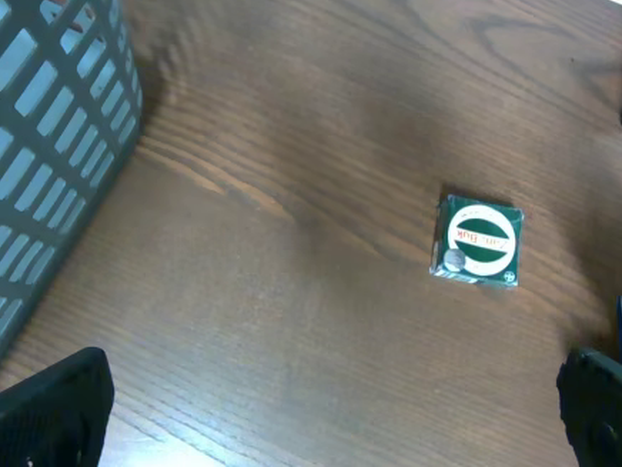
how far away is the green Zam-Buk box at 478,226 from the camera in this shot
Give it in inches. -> 14.4
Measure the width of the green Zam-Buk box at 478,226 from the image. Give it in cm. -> 6.5
